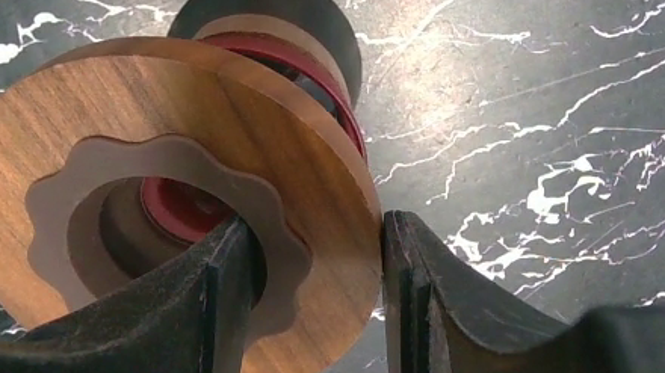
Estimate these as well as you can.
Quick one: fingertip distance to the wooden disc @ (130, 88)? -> 0.056 m
